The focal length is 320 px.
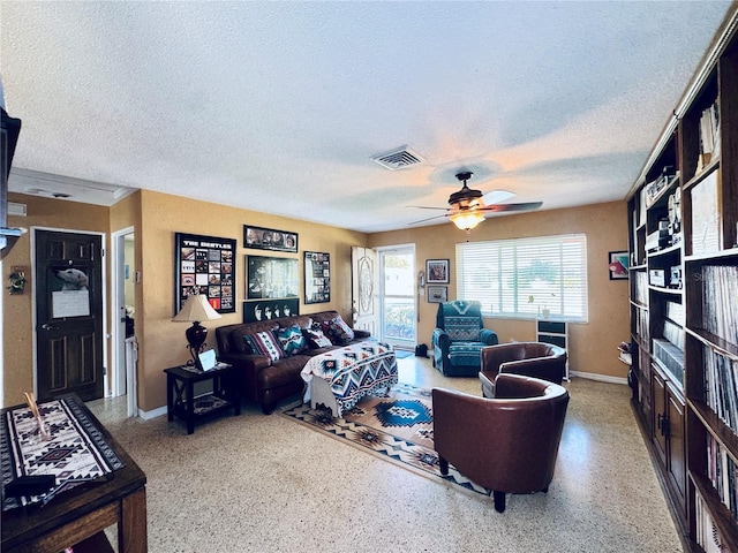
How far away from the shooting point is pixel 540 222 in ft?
16.1

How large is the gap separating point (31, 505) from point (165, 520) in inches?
50.8

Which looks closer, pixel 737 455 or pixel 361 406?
pixel 737 455

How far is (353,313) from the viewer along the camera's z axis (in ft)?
20.4

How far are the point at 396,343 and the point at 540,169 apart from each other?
452cm

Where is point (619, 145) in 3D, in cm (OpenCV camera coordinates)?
(194, -101, 251)

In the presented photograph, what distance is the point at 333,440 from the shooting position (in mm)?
2965

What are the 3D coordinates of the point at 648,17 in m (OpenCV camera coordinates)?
(1.12, -1.03, 1.29)

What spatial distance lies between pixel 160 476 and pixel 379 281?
4.98 metres

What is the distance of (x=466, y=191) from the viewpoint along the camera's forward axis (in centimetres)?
282

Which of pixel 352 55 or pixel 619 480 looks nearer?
pixel 352 55

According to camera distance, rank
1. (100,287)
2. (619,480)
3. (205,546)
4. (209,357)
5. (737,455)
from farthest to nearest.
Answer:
(100,287) > (209,357) > (619,480) > (205,546) > (737,455)

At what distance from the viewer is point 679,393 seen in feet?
6.36

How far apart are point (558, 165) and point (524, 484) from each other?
2554mm

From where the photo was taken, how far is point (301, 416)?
3.49 metres

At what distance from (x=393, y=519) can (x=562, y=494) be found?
1.18m

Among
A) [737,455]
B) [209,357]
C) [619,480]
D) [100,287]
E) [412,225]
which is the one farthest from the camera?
[412,225]

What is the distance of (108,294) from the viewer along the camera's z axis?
13.5ft

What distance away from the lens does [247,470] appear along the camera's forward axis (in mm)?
2520

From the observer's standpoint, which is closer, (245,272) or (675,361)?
(675,361)

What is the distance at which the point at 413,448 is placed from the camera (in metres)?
2.80

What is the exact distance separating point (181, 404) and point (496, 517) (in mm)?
3040

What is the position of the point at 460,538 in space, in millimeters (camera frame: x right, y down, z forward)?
(522, 1494, 1847)
